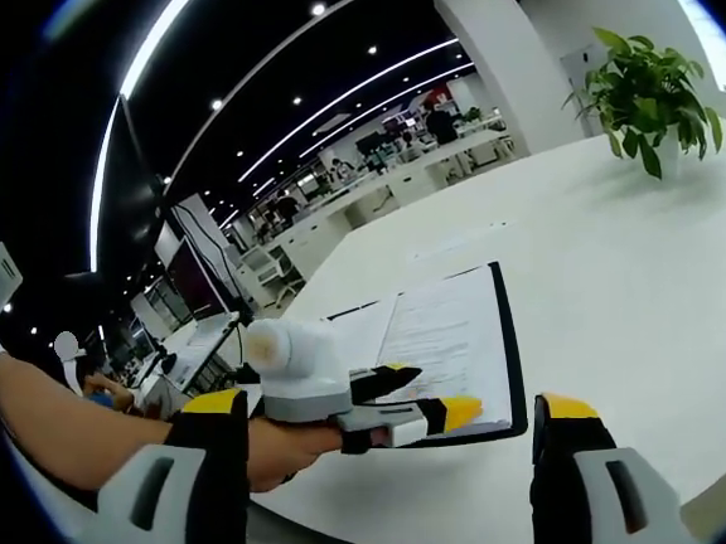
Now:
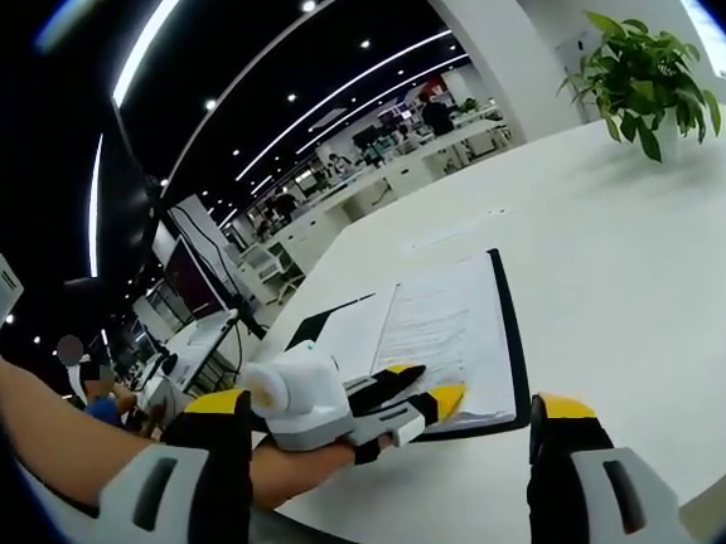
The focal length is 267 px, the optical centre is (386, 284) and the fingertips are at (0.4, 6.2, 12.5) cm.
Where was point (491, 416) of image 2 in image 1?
[491, 424]
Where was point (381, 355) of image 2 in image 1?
[382, 361]
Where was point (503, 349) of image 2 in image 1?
[501, 360]
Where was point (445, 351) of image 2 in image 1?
[446, 361]
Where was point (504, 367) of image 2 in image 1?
[502, 377]
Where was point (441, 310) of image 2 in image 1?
[443, 320]
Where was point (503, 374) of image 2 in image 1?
[501, 384]
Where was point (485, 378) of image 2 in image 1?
[484, 387]
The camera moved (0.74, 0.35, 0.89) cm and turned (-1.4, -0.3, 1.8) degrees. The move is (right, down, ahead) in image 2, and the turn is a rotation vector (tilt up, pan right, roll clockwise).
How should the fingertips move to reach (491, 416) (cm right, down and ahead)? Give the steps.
Match in image 1: (491, 424)
Lens distortion: too large to triangulate
Estimated depth ≈ 20.9 cm
Right of the camera ≈ 9.7 cm
Down from the camera ≈ 12.1 cm
From the fingertips = (right, down, depth) - fingertips = (9.7, 12.1, 20.9) - (0.4, 6.2, 12.5) = (9.3, 5.9, 8.4) cm
If I closed now, would that point be between the fingertips? no
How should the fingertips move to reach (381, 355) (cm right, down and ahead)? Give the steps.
Match in image 1: (382, 361)
Lens distortion: small
Without the rotation = (382, 361) rotated by (1.4, 0.3, -1.8) degrees = (386, 354)
Shift in x = 386 - 381 = 5 px, too small to triangulate
Estimated depth ≈ 37.3 cm
Right of the camera ≈ -0.7 cm
Down from the camera ≈ 10.3 cm
From the fingertips = (right, down, depth) - fingertips = (-0.7, 10.3, 37.3) - (0.4, 6.2, 12.5) = (-1.1, 4.1, 24.8) cm
If I closed now, would that point be between the fingertips? no
